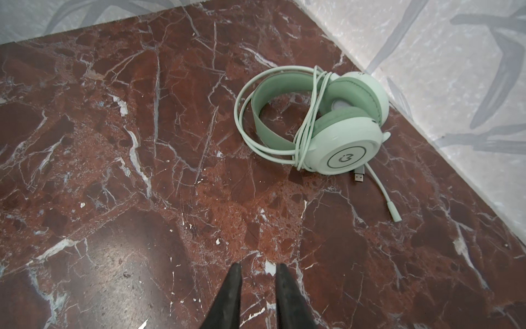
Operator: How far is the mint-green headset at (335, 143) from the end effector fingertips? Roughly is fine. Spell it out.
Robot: eighteen centimetres
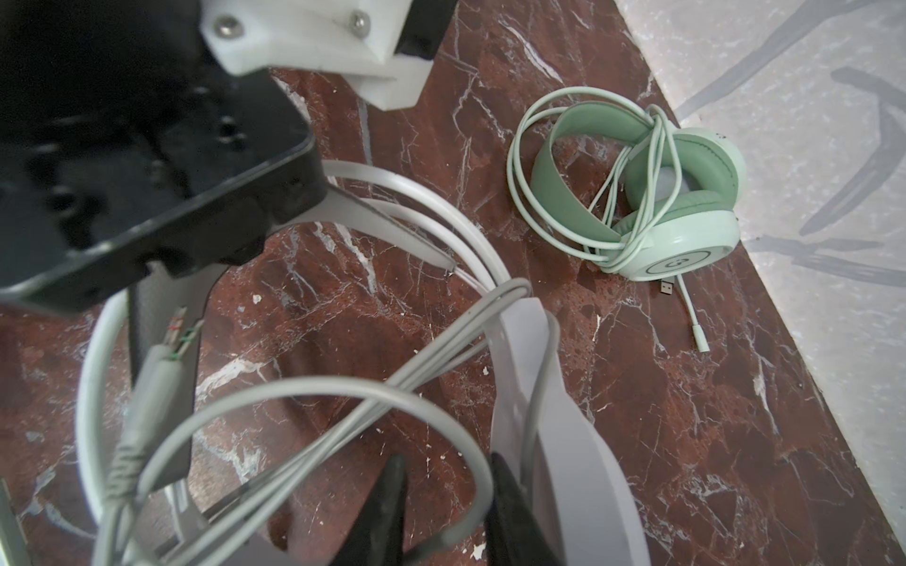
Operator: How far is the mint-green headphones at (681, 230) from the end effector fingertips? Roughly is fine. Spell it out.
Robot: twenty-eight centimetres
